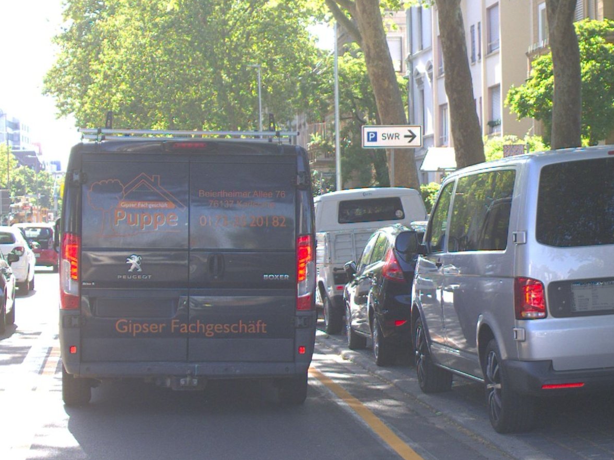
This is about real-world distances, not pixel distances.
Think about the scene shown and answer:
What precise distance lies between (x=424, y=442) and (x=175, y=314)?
225 centimetres

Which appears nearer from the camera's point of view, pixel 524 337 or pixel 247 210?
pixel 524 337

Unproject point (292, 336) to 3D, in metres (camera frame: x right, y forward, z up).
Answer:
(-0.11, 13.79, -0.81)

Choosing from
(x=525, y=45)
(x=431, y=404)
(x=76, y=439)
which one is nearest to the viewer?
(x=76, y=439)

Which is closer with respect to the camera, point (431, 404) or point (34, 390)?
point (431, 404)

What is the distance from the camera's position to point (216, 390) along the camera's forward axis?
13.7 metres

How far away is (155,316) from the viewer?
13.8 meters

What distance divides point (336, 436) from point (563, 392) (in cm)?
187

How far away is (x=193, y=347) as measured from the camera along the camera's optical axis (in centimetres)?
1371

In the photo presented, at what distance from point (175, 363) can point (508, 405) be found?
2681 mm

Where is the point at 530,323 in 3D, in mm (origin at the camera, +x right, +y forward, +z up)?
(1480, 11891, -617)

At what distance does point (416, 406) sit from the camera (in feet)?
49.0

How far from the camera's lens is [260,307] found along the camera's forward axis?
1376cm

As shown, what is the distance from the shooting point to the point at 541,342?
11.8 m

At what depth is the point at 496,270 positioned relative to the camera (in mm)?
12890

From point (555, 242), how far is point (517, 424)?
1.24 metres

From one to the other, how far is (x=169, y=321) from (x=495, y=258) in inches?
102

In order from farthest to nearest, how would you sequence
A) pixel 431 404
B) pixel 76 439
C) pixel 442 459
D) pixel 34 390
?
pixel 34 390
pixel 431 404
pixel 76 439
pixel 442 459

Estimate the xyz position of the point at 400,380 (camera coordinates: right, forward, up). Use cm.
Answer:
(90, 1717, -144)

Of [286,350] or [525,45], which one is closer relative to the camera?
[286,350]

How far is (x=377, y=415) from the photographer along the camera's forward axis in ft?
46.6

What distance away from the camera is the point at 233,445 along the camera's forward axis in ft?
40.5

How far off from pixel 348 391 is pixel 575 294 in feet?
15.5
